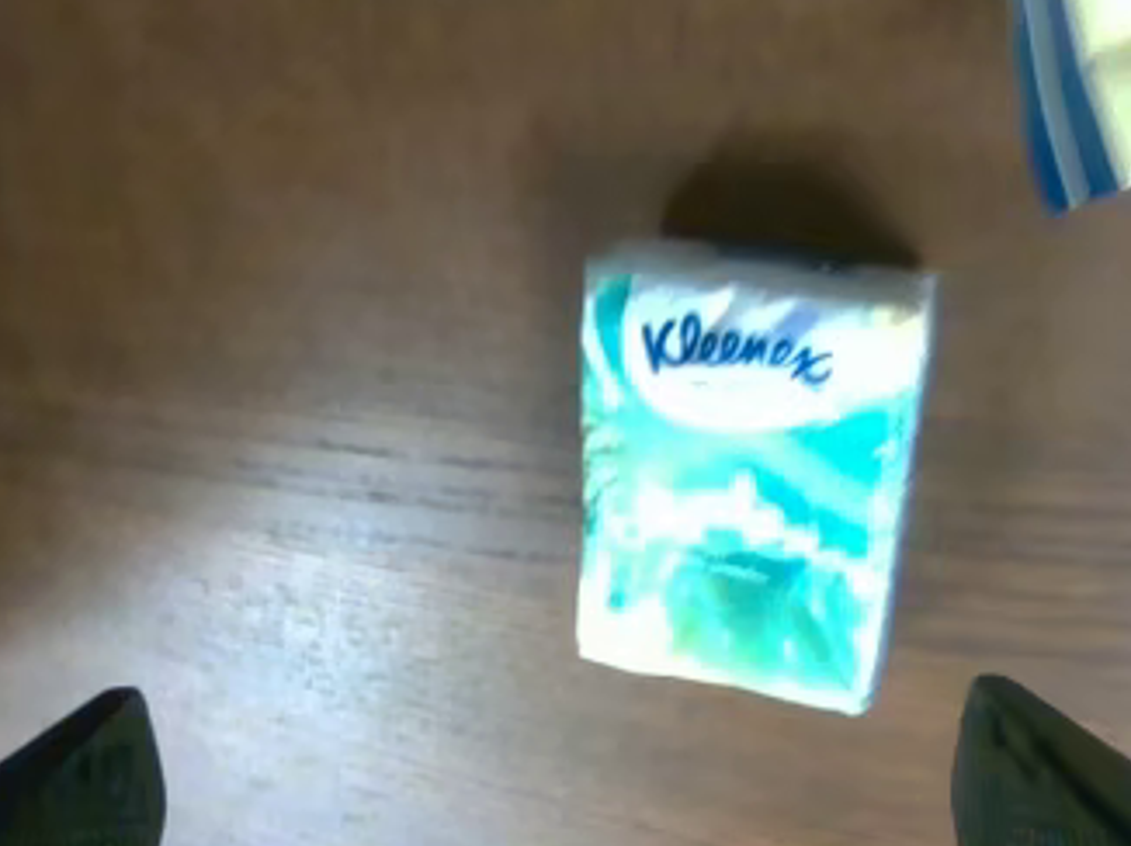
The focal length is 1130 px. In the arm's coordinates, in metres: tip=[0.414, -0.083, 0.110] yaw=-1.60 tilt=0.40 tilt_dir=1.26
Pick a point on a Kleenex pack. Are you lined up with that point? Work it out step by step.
Kleenex pack: at (758, 358)
Going straight down, the gripper lands at: (773, 395)
Gap right in the picture ≈ -0.003 m
Gap up in the picture ≈ 0.005 m
Picture right, in the arm's axes = (cos(yaw), sin(yaw)) = (cos(-1.60), sin(-1.60)) = (-0.029, -1.000)
Picture up, in the arm's axes = (-sin(yaw), cos(yaw)) = (1.000, -0.029)
Move = gap right × picture right + gap up × picture up = -0.003 × (-0.029, -1.000) + 0.005 × (1.000, -0.029) = (0.005, 0.003) m
Goal = tip + move = (0.414, -0.083) + (0.005, 0.003) = (0.419, -0.080) m
Distance to move = √(0.005² + 0.003²) = 0.006 m
Lined up (within 0.02 m)? 0.006 < 0.02, so yes
